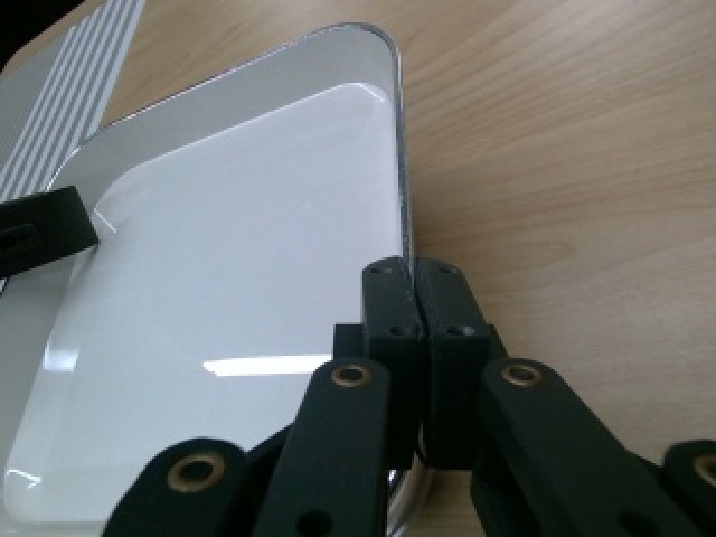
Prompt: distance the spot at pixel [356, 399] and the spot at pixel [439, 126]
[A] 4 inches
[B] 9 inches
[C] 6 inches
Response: C

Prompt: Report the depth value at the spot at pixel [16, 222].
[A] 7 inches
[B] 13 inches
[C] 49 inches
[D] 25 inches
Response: A

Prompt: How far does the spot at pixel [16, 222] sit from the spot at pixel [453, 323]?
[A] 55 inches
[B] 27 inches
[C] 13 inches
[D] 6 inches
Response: D

